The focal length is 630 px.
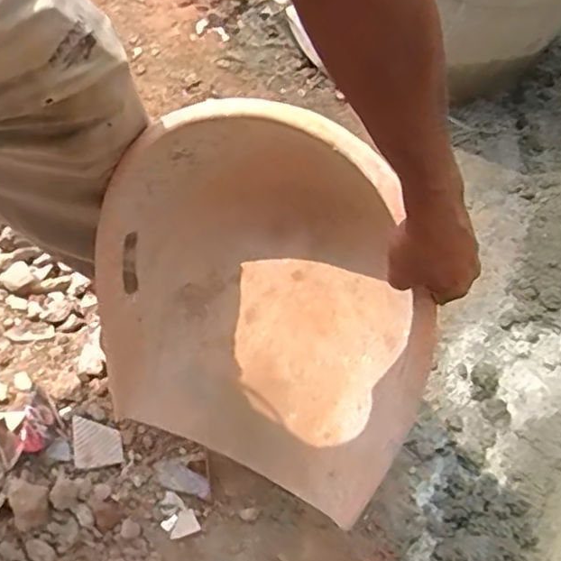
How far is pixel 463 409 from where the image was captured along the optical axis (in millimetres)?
979

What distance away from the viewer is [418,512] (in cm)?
91.0

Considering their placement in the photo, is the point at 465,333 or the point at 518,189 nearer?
the point at 465,333

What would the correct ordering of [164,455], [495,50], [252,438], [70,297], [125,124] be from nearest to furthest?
[125,124]
[252,438]
[164,455]
[70,297]
[495,50]

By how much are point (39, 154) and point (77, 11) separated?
0.546 feet

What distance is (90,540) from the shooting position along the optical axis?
823 millimetres

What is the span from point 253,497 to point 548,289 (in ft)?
2.000

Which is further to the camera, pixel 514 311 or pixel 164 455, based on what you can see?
pixel 514 311

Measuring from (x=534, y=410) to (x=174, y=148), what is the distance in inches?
26.83

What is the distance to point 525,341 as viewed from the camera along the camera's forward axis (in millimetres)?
1049

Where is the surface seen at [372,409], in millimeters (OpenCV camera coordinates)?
(100, 140, 680)

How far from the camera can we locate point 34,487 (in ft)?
2.691

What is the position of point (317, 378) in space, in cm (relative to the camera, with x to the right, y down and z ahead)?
(4.5, 11.7, 74.7)

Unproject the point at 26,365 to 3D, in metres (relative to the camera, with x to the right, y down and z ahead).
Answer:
(-0.387, 0.130, 0.965)

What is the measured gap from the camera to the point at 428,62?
389 mm

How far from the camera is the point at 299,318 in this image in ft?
2.548

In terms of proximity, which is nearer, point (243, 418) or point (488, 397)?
point (243, 418)

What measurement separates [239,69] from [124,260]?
25.16 inches

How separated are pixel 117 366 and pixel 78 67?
15.79 inches

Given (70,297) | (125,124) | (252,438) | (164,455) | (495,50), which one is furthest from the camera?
(495,50)

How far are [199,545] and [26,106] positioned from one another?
0.602 metres

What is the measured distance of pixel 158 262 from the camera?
83.3cm

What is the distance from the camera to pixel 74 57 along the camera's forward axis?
1.904 ft
